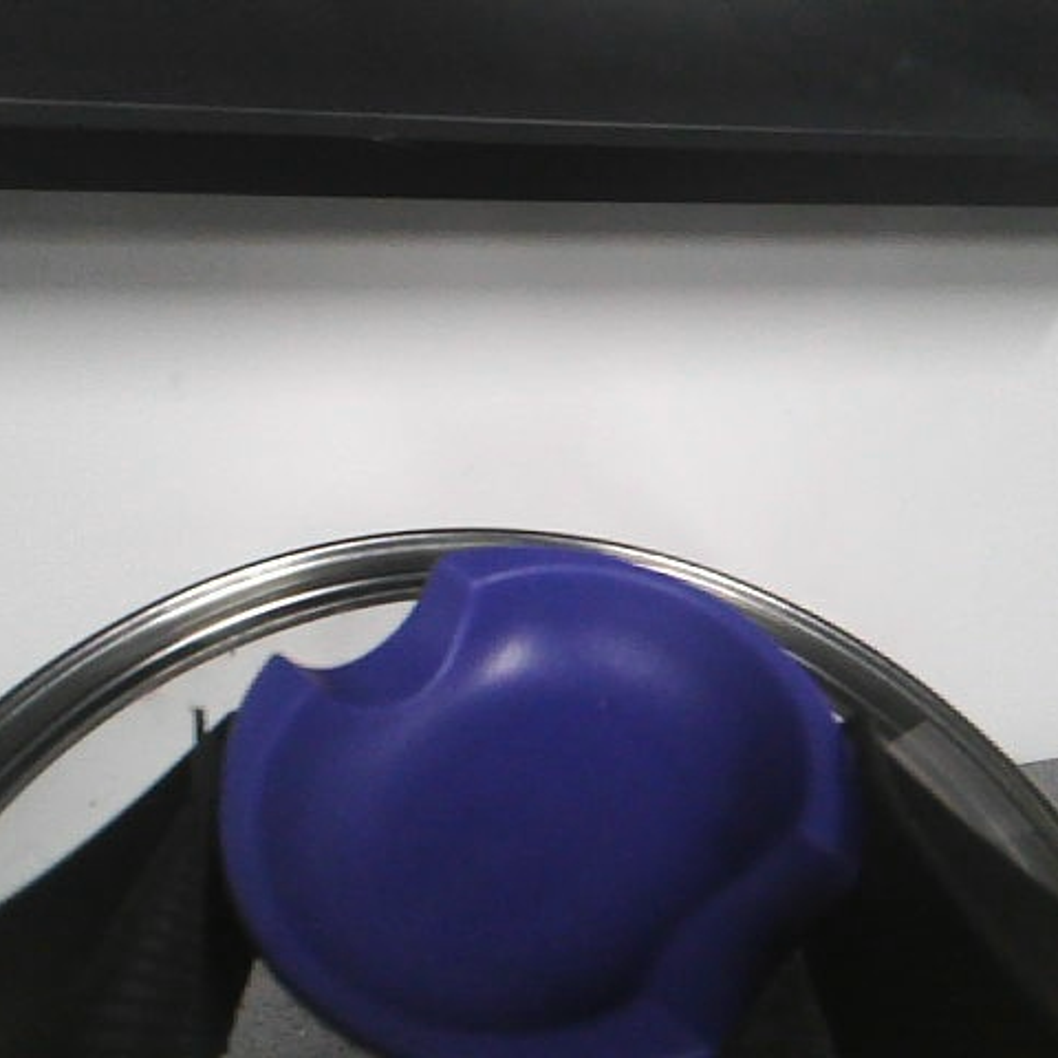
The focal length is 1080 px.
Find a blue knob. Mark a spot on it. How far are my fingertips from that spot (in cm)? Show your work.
Where the fingertips would meet: pixel (542, 794), depth ≈ 11.6 cm
Blue knob: pixel (536, 832), depth ≈ 10.6 cm
Forward = object depth - fingertip depth = 10.6 - 11.6 = -1.0 cm
Right of the fingertips ≈ 0.0 cm
Down from the fingertips ≈ 0.1 cm
Straight-line distance = √(forward² + right² + down²) = √((-1.0)² + 0.0² + 0.1²) = 1.0 cm
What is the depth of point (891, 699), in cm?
17.3
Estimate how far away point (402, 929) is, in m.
0.096
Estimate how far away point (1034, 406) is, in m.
0.468
